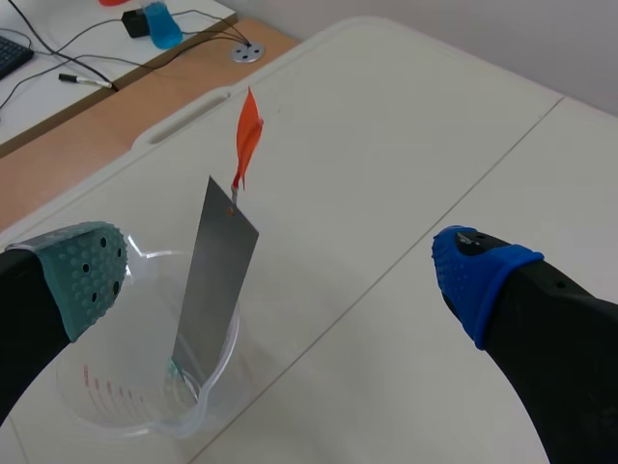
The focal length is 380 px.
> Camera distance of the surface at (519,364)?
About 3.3 in from the camera.
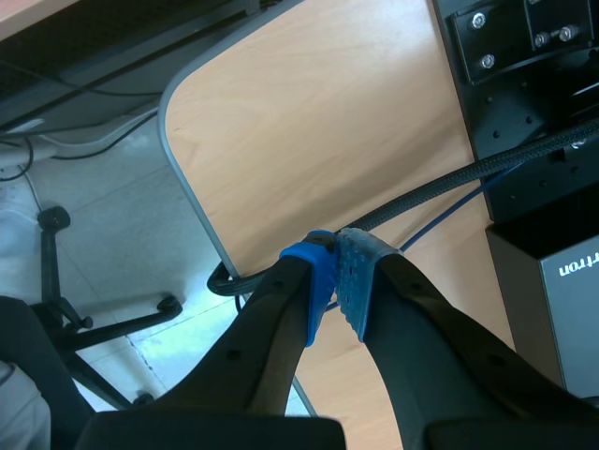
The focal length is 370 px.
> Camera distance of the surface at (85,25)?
About 16.0 in from the camera.
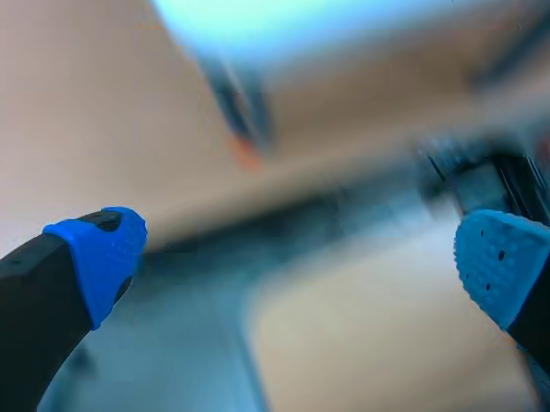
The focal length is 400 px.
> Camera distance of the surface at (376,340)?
About 14.8 in from the camera.
